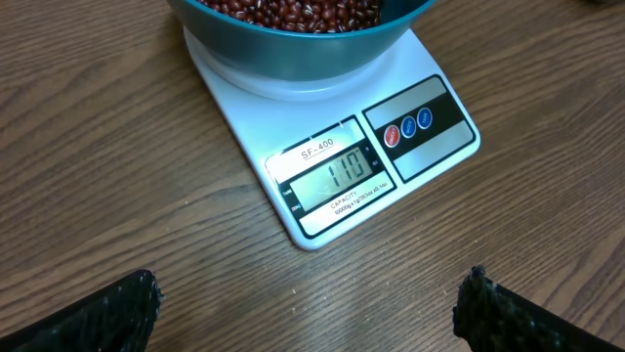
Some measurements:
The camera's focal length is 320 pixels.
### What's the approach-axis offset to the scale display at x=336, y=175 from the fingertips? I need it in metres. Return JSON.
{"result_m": 0.110}

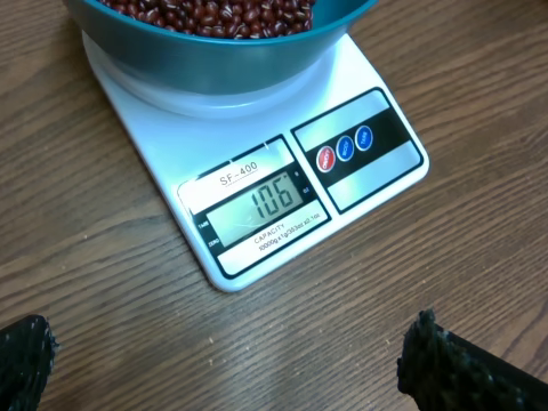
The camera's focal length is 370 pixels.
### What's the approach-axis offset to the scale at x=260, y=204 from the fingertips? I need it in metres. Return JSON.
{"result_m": 0.110}

